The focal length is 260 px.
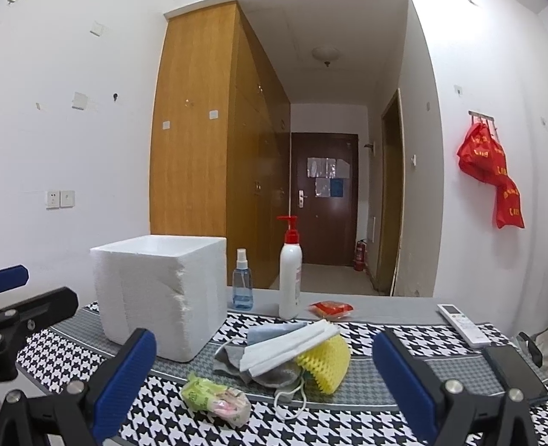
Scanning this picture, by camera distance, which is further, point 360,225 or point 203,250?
point 360,225

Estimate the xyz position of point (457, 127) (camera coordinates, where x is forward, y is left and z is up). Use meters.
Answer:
(1.152, -1.040, 0.581)

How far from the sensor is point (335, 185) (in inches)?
153.83

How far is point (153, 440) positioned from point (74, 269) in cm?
124.7

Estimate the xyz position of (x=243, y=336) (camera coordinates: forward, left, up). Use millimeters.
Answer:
(414, 52, -194)

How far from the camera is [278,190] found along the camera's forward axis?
10.586 ft

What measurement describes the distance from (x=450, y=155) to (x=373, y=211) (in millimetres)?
2204

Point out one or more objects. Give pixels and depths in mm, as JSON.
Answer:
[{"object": "blue cloth", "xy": [272, 333], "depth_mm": 352}, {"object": "houndstooth cloth", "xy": [306, 434], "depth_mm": 199}, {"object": "spray bottle", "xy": [242, 281], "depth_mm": 530}, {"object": "yellow sponge", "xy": [327, 360], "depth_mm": 279}, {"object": "crumpled green wrapper", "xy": [216, 398], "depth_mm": 223}]

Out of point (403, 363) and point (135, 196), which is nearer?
point (403, 363)

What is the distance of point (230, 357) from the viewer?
12.12 inches

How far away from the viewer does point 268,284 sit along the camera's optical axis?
2828mm

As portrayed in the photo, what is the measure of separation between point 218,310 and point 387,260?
2701mm

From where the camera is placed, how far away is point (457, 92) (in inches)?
44.29

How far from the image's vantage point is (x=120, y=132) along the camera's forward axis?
4.388 feet

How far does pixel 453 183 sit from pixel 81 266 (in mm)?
2048

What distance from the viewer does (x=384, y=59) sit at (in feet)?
7.259

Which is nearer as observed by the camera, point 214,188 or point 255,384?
point 255,384

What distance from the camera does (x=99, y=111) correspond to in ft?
3.747
